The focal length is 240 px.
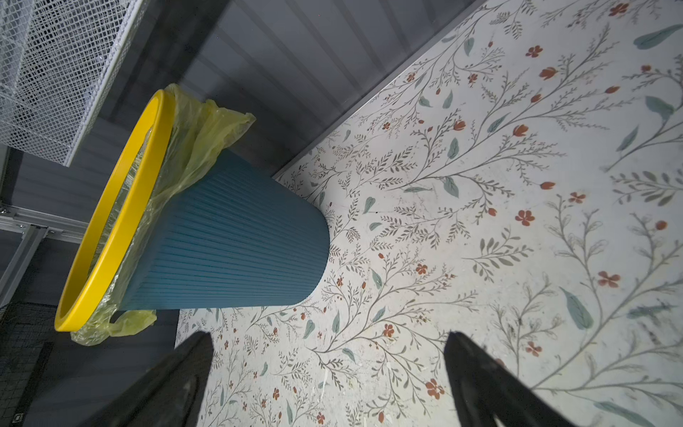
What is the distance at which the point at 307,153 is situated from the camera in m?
0.58

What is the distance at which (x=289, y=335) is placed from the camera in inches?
17.23

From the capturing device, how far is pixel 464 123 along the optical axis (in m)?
0.34

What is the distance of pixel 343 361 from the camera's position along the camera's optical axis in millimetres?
354

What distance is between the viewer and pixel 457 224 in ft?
1.01

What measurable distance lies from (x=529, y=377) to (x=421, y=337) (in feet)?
0.34

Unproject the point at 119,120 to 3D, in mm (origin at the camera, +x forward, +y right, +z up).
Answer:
(482, -423, 167)

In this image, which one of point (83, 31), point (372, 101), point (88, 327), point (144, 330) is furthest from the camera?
point (144, 330)

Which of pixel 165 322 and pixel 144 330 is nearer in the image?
pixel 144 330

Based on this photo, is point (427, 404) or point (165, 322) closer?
point (427, 404)

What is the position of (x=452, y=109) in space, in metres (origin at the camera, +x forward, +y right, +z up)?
(0.363, 0.187, 0.141)

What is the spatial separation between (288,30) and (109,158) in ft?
1.61

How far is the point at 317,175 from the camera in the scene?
52.5 cm

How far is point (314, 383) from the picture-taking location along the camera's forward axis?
1.226ft

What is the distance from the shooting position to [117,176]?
38.7cm

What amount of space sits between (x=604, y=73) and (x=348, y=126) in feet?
1.18

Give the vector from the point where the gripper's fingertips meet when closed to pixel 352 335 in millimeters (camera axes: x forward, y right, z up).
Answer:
(263, 36, -127)

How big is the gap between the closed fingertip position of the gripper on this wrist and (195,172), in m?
0.22

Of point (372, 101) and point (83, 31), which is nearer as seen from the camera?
point (83, 31)

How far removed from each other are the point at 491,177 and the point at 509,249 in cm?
8.6

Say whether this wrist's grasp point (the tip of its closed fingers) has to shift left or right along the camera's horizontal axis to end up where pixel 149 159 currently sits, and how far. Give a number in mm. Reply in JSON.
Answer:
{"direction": "left", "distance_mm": 161}

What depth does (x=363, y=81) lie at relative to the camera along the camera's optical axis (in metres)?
0.51

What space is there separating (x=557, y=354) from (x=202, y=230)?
0.37 m

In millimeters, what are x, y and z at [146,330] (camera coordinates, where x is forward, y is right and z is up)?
(737, -563, -352)

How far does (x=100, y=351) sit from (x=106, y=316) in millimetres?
642

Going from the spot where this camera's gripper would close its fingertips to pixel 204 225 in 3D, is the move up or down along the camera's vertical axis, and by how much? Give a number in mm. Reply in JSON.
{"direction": "up", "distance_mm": 33}

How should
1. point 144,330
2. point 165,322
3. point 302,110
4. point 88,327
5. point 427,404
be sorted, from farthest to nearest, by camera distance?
point 165,322, point 144,330, point 302,110, point 427,404, point 88,327
